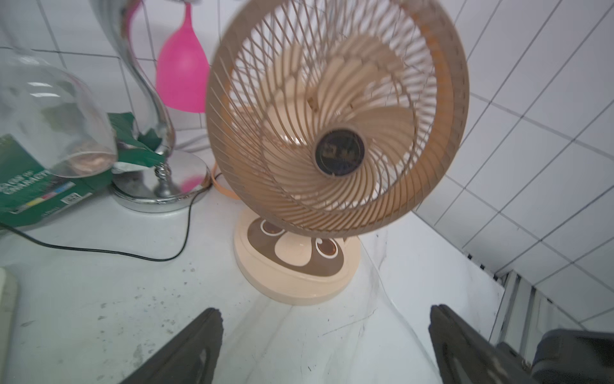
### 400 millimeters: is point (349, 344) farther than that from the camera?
No

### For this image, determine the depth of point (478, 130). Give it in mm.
Roughly 434 millimeters

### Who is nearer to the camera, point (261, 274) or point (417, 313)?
Point (261, 274)

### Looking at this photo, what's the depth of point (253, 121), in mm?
Roughly 195 millimeters

